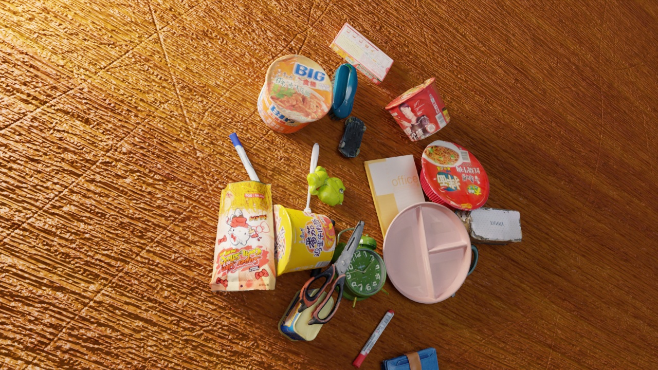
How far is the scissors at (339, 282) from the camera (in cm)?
90.2
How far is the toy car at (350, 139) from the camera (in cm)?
109.9
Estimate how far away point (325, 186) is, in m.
1.016
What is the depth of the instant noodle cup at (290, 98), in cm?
101.1
